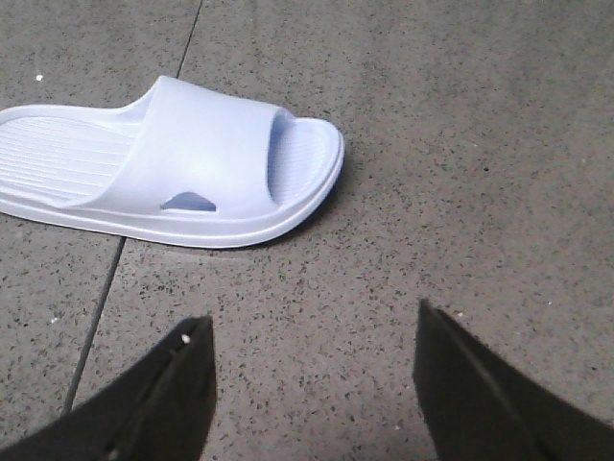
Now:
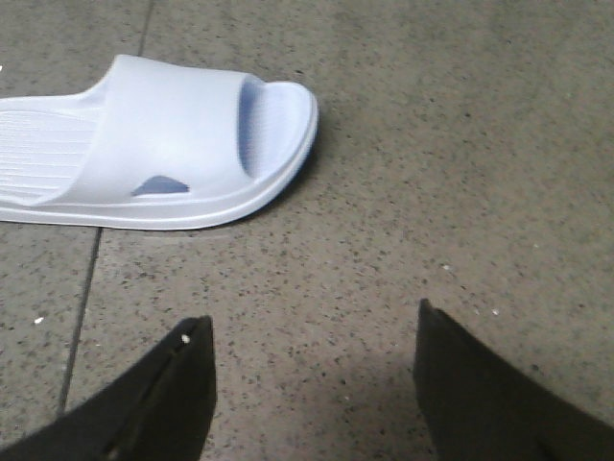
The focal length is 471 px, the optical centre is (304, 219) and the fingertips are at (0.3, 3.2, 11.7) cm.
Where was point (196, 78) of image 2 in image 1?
[232, 105]
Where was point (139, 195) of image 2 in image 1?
[167, 209]
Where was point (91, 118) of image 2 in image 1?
[128, 133]
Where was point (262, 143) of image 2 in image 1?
[289, 173]
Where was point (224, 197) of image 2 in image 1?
[248, 220]
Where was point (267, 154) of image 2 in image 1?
[293, 184]
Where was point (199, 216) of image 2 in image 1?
[221, 236]
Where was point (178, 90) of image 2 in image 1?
[216, 114]
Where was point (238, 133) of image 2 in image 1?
[267, 161]
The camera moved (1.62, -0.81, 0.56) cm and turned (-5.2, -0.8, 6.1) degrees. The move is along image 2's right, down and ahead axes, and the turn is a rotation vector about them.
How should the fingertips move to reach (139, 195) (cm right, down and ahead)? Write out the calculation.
Match in image 1: (167, 209)
Lens distortion: small
Corrected for the turn = (167, 209) rotated by (5.2, 0.8, -6.1) degrees = (171, 181)
Parallax in x = 171 - 139 = 32 px
Pixels from centre = 171 - 304 = -133 px
Depth = (focal length · move right - pixels from centre · move ahead) / parallax = (471 · 1.62 - (-133) · 0.56) / 32 = (763.02 - (-74.48)) / 32 = 837.5 / 32 = 26.2 cm
Right of the camera = (x - centre x) · depth / focal length = (139 - 304) · 26.2 / 471 = -9.2 cm
Down from the camera = (y - centre y) · depth / focal length = (195 - 219) · 26.2 / 471 = -1.3 cm
From the fingertips = (right, down, depth) - fingertips = (-9.2, -1.3, 26.2) - (0.3, 3.2, 11.7) = (-9.5, -4.5, 14.5) cm
Between the fingers? no
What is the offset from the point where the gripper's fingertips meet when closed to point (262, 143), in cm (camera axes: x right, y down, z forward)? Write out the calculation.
Match in image 1: (289, 173)
Lens distortion: small
Corrected for the turn = (289, 173) rotated by (5.2, 0.8, -6.1) degrees = (288, 131)
Parallax in x = 288 - 262 = 26 px
Pixels from centre = 288 - 304 = -16 px
Depth = (focal length · move right - pixels from centre · move ahead) / parallax = (471 · 1.62 - (-16) · 0.56) / 26 = (763.02 - (-8.96)) / 26 = 771.98 / 26 = 29.7 cm
Right of the camera = (x - centre x) · depth / focal length = (262 - 304) · 29.7 / 471 = -2.6 cm
Down from the camera = (y - centre y) · depth / focal length = (143 - 219) · 29.7 / 471 = -4.8 cm
From the fingertips = (right, down, depth) - fingertips = (-2.6, -4.8, 29.7) - (0.3, 3.2, 11.7) = (-2.9, -8.0, 18.0) cm
Between the fingers? no
